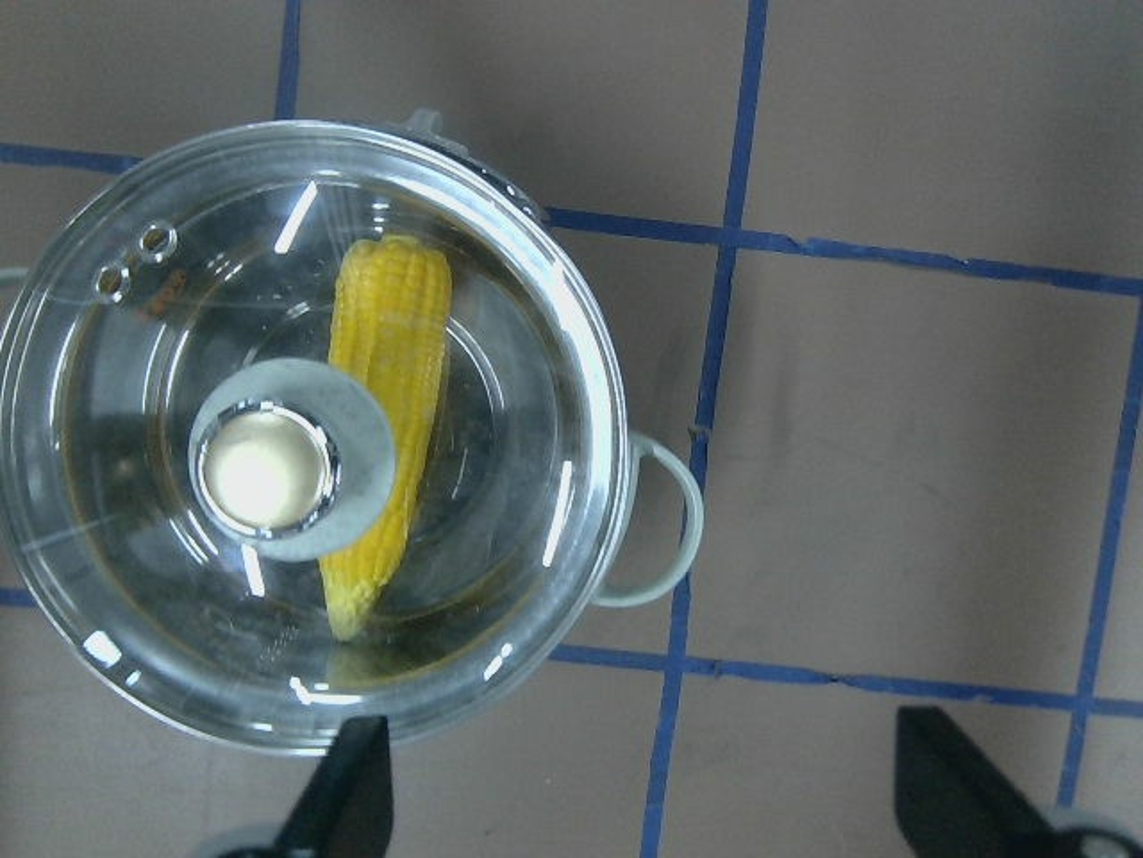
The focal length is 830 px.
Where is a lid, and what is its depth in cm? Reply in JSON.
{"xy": [168, 374], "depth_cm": 37.0}
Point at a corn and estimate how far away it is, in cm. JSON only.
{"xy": [395, 285], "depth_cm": 35.2}
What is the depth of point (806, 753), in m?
0.468
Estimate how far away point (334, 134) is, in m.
0.312
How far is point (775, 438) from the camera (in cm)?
45.7
